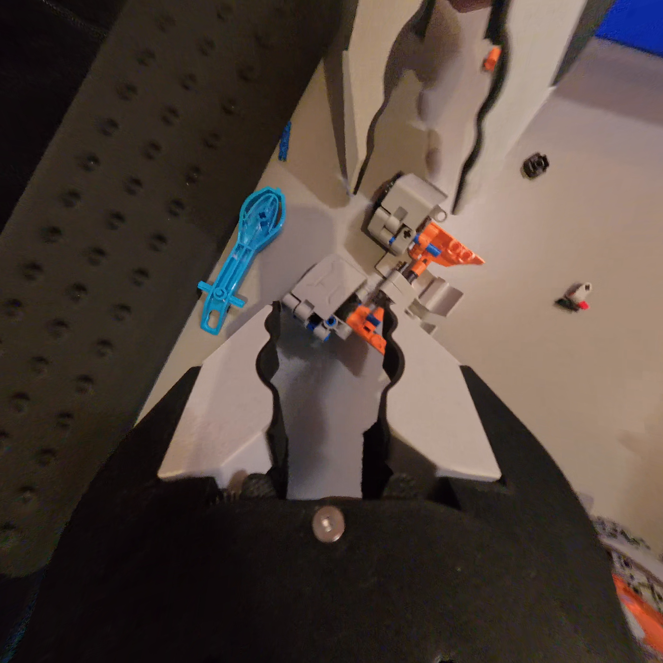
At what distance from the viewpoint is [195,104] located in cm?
15.4

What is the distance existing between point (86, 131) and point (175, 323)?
11.0cm

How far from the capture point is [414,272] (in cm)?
17.4

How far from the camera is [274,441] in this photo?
0.072 meters

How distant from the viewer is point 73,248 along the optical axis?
0.487ft

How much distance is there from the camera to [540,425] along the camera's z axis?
8.04 inches

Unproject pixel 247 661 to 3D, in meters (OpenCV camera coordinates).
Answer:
(-0.011, 0.043, 0.036)

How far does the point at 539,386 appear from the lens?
0.204 metres

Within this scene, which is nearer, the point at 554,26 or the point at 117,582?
the point at 117,582

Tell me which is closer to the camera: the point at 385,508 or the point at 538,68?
the point at 385,508

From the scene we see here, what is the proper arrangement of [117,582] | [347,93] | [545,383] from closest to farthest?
[117,582]
[347,93]
[545,383]

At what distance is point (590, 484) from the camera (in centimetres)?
20.9

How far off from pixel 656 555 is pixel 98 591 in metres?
0.364

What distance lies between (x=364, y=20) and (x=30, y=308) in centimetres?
21.0

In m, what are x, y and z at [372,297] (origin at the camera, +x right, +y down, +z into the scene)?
(0.027, -0.022, 0.181)

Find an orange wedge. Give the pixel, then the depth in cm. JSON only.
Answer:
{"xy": [366, 319], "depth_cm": 15.9}

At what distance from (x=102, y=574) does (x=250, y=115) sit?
201 millimetres

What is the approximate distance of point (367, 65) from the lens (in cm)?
12.5
